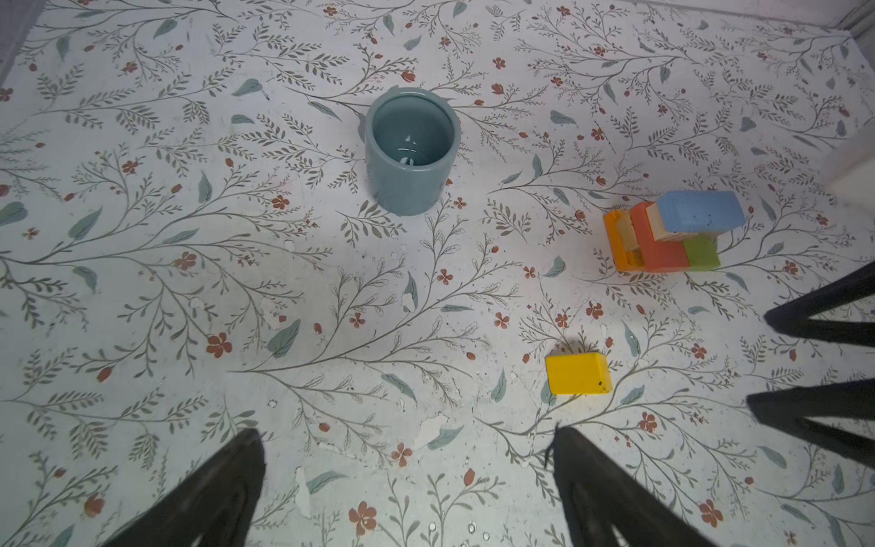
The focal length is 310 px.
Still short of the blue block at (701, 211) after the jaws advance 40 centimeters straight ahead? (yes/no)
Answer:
no
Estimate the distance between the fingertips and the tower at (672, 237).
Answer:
29.6 centimeters
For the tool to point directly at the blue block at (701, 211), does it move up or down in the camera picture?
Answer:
up
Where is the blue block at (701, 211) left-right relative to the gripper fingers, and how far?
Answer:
23.7 centimeters right
